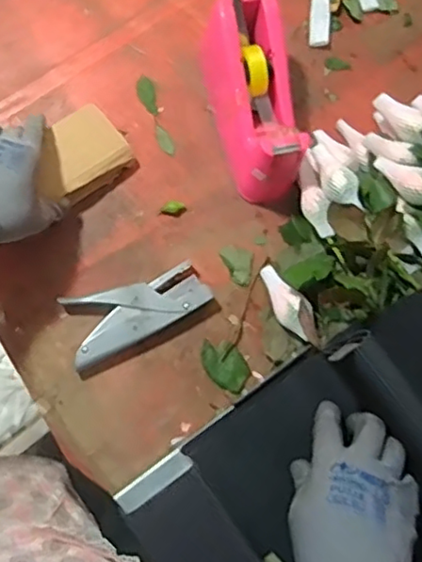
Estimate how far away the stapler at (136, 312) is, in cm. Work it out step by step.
Endpoints: (85, 338), (213, 301)
True span ≈ 13.6 cm
Span in pixels = √((213 - 85)² + (338 - 301)²) = 133 px
Focal length ≈ 610 px
Depth = focal length · true span / span in pixels = 610 · 13.6 / 133 = 62.4 cm
